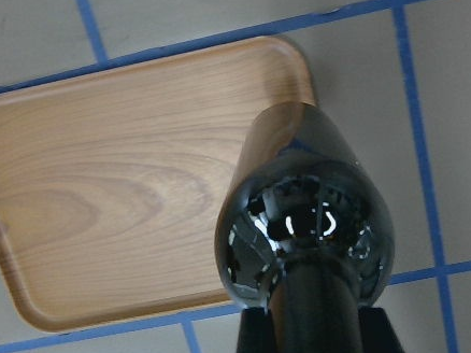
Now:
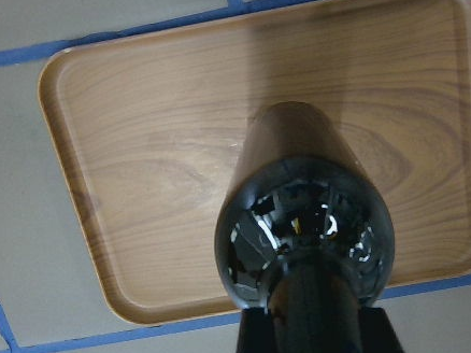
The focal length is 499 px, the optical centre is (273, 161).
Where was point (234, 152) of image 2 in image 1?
[115, 181]
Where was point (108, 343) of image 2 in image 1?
[24, 349]
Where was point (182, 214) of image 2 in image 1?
[75, 236]
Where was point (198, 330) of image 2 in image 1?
[99, 337]
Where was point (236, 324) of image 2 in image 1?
[131, 331]
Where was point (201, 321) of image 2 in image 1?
[101, 328]
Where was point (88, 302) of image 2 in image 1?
[5, 313]
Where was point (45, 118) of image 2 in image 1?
out of view
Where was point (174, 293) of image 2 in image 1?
[76, 304]
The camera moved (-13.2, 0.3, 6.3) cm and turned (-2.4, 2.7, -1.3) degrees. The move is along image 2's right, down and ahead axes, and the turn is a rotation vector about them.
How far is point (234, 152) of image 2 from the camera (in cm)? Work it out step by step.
Same point in image 1: (115, 181)
Lens distortion: small
Without the rotation = (115, 181) rotated by (2.4, -2.7, 1.3) degrees = (89, 156)
Disparity in x = 89 - 234 = -145 px
Pixels from centre = 89 - 273 = -184 px
Depth = (focal length * move right - pixels from centre * move ahead) / disparity = (499 * (-13.2) - (-184) * 6.3) / (-145) = (-6586.8 - (-1159.2)) / (-145) = -5427.6 / (-145) = 37.4 cm
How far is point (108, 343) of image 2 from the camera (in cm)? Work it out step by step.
Same point in image 1: (24, 349)
Lens distortion: small
Without the rotation = (24, 349) rotated by (2.4, -2.7, 1.3) degrees = (-6, 324)
Disparity in x = -6 - 108 = -114 px
Pixels from centre = -6 - 273 = -279 px
Depth = (focal length * move right - pixels from centre * move ahead) / disparity = (499 * (-13.2) - (-279) * 6.3) / (-114) = (-6586.8 - (-1757.7)) / (-114) = -4829.1 / (-114) = 42.4 cm
